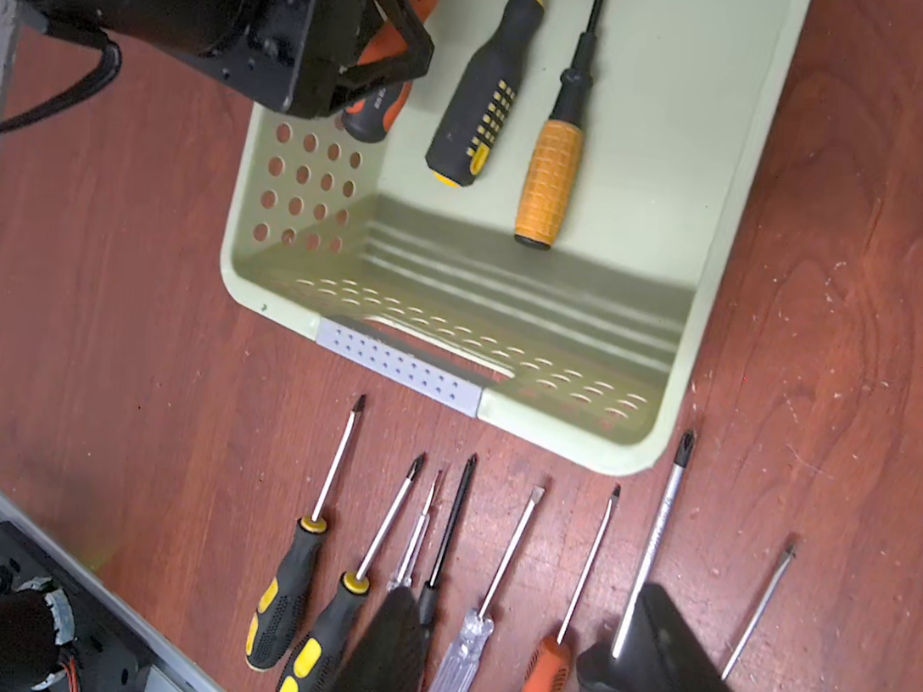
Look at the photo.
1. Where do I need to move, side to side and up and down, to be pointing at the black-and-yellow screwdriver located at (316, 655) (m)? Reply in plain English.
0.122 m left and 0.216 m down.
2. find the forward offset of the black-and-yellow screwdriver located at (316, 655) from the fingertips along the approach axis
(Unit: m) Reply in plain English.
Roughly 0.135 m.
